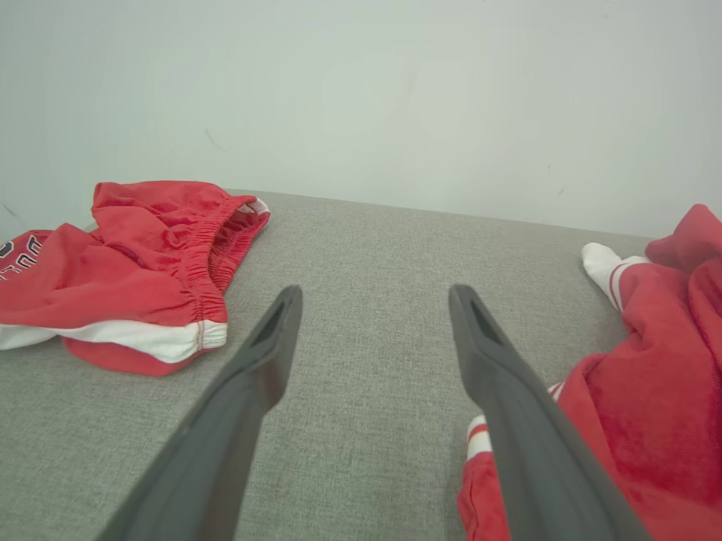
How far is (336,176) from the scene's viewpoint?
63.4 cm

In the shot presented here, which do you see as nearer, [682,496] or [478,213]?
[682,496]

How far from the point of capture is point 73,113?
0.631 meters

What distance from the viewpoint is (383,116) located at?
0.577 meters

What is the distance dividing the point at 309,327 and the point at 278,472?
0.098 metres

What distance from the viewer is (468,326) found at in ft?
0.286

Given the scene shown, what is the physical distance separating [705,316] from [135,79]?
772 millimetres

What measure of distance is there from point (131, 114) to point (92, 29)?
0.417ft

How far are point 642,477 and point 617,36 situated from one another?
56.8 centimetres

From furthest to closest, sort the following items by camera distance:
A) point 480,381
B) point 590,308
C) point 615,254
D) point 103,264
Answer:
point 615,254
point 590,308
point 103,264
point 480,381

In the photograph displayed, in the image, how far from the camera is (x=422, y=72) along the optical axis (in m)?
0.540

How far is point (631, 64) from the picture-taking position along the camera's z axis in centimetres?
49.7

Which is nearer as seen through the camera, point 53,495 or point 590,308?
point 53,495

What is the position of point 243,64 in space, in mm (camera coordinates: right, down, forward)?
(-179, -314, 566)

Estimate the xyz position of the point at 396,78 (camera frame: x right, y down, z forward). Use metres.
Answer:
(0.054, -0.286, 0.548)

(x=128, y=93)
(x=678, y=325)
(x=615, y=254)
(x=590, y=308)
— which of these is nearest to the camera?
(x=678, y=325)

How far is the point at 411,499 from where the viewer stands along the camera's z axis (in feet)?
0.544

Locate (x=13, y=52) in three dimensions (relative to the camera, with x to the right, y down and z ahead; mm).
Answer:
(-568, -358, 586)

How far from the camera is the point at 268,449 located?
0.602ft

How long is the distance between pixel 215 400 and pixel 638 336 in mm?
252

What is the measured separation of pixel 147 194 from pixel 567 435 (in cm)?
38.7

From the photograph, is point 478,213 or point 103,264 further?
point 478,213

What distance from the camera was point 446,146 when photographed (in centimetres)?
58.7
